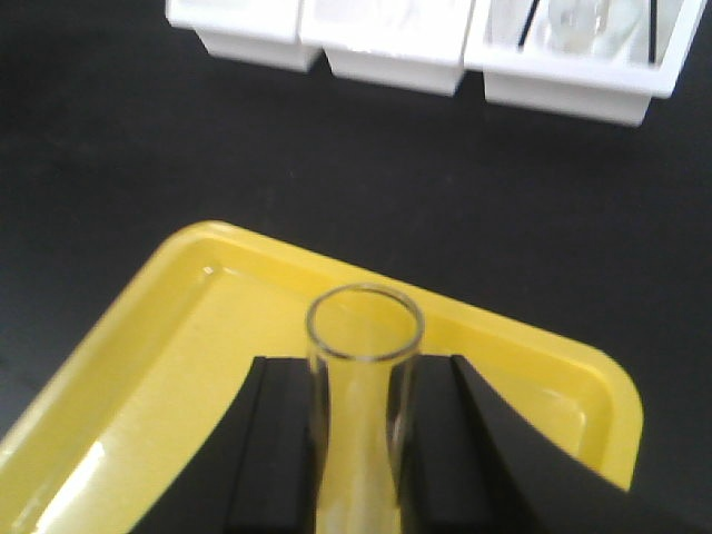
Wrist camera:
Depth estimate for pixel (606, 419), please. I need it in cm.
29.8
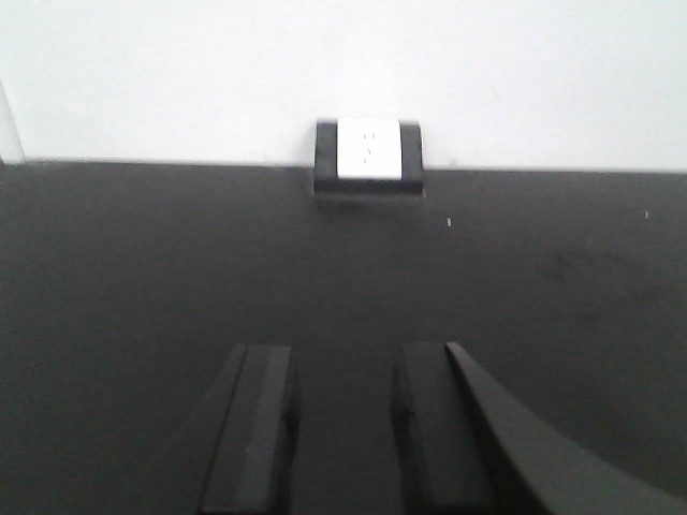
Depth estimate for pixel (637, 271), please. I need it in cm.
58.1
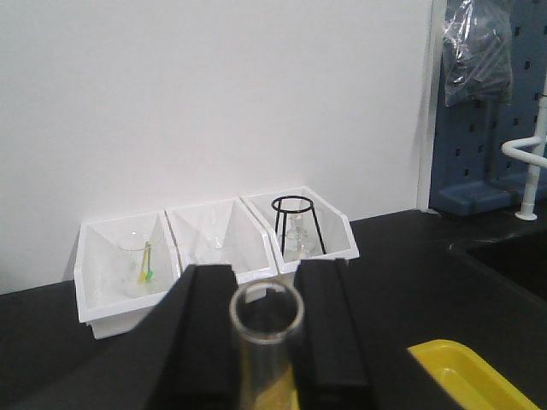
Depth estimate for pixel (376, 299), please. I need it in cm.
73.6
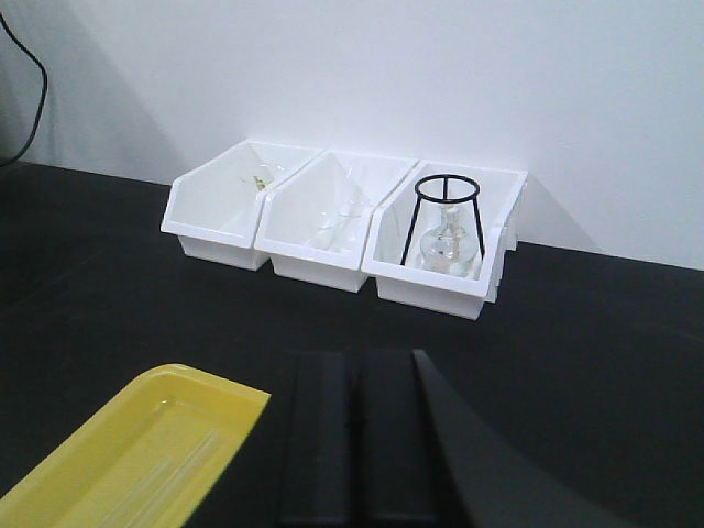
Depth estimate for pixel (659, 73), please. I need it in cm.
64.7
